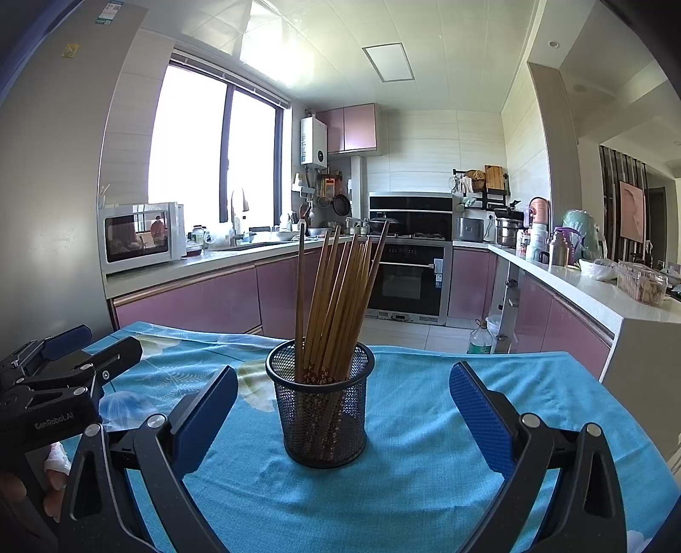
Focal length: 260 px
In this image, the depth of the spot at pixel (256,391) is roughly 0.31 metres.
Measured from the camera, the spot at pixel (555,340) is 0.60 metres away.
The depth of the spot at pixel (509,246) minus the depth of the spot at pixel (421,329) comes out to -0.57 metres.
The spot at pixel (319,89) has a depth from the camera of 1.96 metres.
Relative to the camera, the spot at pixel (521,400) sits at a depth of 0.25 metres.
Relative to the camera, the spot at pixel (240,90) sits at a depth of 1.58 metres.
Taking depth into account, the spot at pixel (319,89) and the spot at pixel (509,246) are 2.21 metres apart.
